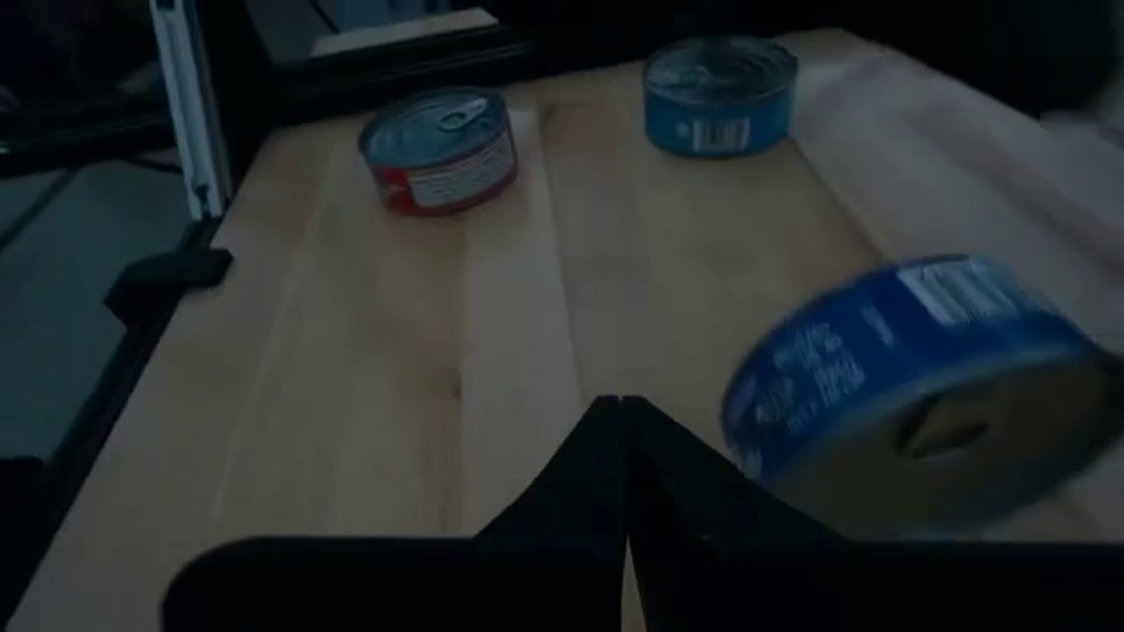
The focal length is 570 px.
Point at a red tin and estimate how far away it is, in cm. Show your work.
Position in the image: (439, 151)
Opposite edges: (373, 174), (510, 129)
Size in pixels = sqrt((510 - 373)^2 + (174 - 129)^2) = 144 px
Actual size ≈ 7.6 cm
Distance = focal length * actual size / size in pixels = 570 * 7.6 / 144 = 30.1 cm
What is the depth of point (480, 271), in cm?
27.1
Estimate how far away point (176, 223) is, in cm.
33.6
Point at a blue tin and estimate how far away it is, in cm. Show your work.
Position in the image: (717, 92)
Opposite edges: (645, 97), (791, 97)
Size in pixels = 791 - 645 = 146 px
Actual size ≈ 7.6 cm
Distance = focal length * actual size / size in pixels = 570 * 7.6 / 146 = 29.7 cm
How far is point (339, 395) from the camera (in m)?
0.229
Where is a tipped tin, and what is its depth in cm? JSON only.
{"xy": [914, 390], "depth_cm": 10.4}
